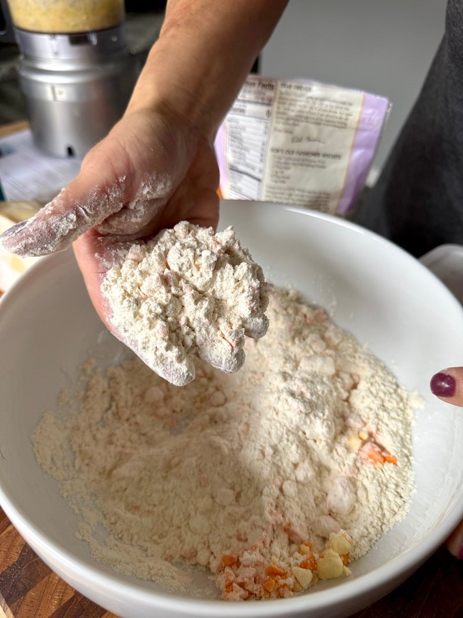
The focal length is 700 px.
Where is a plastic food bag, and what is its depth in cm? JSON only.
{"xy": [298, 143], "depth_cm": 59.4}
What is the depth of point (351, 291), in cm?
51.1
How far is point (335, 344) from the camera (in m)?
0.497
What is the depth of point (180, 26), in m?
0.491
